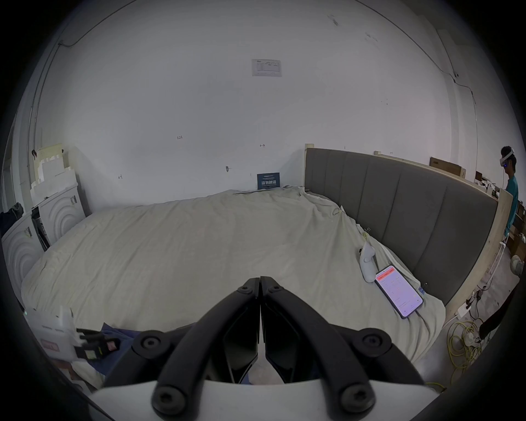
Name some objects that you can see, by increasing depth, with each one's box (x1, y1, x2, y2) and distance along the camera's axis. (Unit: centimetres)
white handheld device: [359, 241, 378, 283], 35.8 cm
dark blue sign: [257, 172, 280, 190], 121.3 cm

